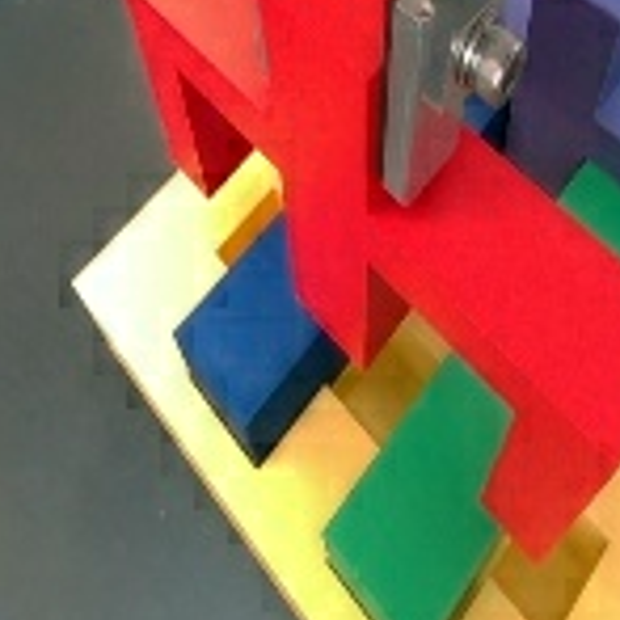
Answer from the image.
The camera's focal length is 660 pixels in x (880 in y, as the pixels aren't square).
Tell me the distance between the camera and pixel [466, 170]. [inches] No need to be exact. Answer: 6 inches
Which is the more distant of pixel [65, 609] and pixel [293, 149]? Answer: pixel [65, 609]
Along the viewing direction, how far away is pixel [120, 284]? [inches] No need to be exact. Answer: 10 inches
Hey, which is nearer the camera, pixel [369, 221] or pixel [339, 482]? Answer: pixel [369, 221]
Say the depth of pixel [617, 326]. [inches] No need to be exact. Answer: 5 inches
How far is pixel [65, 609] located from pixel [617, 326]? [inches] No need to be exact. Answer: 9 inches
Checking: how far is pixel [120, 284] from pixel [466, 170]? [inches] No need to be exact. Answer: 6 inches
